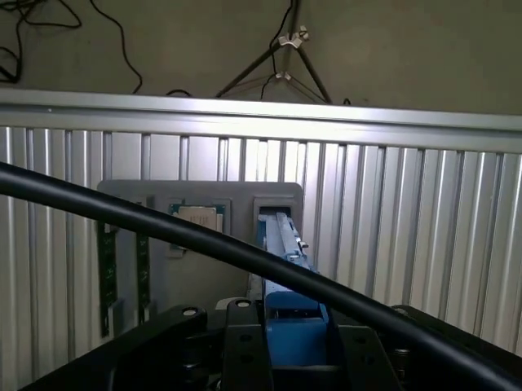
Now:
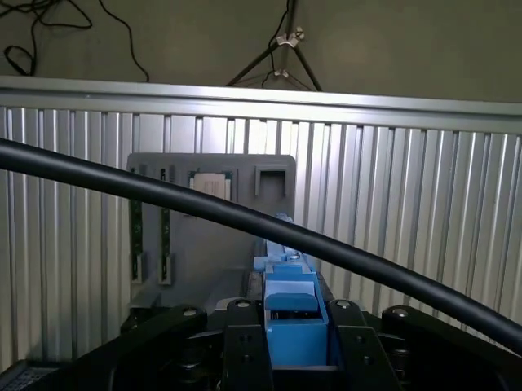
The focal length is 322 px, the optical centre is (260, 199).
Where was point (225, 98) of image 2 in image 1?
[216, 113]
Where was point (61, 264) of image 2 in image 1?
[18, 313]
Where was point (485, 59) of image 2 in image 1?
[500, 60]
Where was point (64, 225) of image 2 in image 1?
[22, 266]
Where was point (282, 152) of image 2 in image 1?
[287, 179]
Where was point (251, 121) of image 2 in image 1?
[249, 141]
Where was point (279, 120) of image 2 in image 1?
[282, 140]
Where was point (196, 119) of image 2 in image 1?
[182, 138]
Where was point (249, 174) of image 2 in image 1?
[245, 208]
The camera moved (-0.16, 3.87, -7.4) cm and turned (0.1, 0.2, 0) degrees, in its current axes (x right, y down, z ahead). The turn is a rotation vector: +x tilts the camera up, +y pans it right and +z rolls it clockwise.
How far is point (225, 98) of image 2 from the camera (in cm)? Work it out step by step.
Match in image 1: (216, 113)
Lens distortion: small
With the camera's turn undone = (216, 113) rotated by (-0.1, -0.2, 0) degrees = (215, 114)
Disparity in y = 114 - 98 = 16 px
Pixels from centre = 114 - 199 = -85 px
Depth = (focal length · move down - pixels from centre · move ahead) / disparity = (322 · 3.87 - (-85) · (-7.4)) / 16 = (1246.14 - 629) / 16 = 617.14 / 16 = 38.6 cm
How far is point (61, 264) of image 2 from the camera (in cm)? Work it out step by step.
Match in image 1: (18, 313)
Lens distortion: small
With the camera's turn undone = (18, 313) rotated by (-0.1, -0.2, 0) degrees = (16, 314)
Disparity in y = 314 - 264 = 50 px
Pixels from centre = 314 - 199 = 115 px
Depth = (focal length · move down - pixels from centre · move ahead) / disparity = (322 · 3.87 - 115 · (-7.4)) / 50 = (1246.14 - (-851)) / 50 = 2097.14 / 50 = 41.9 cm
